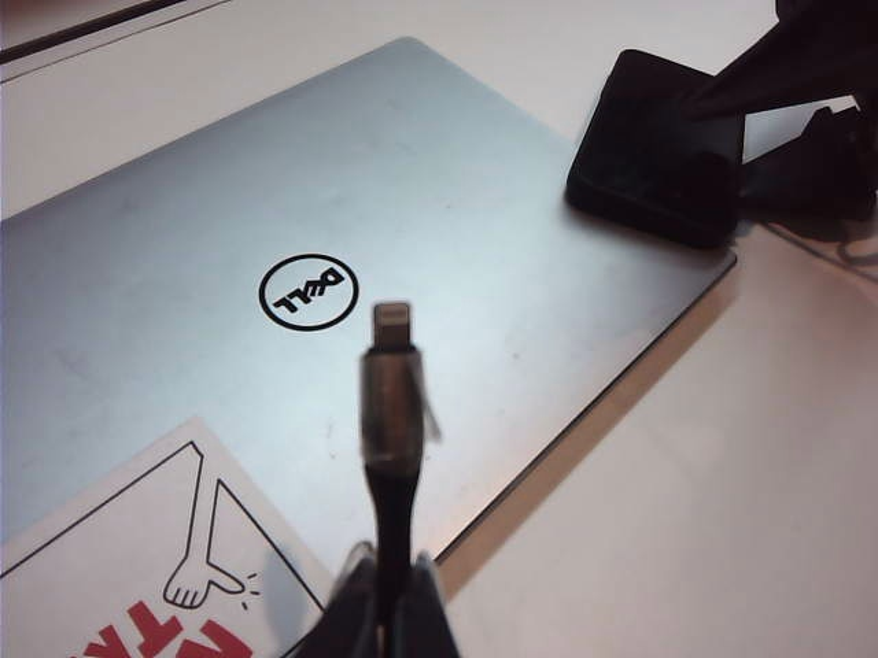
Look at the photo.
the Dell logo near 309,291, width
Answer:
3.9 cm.
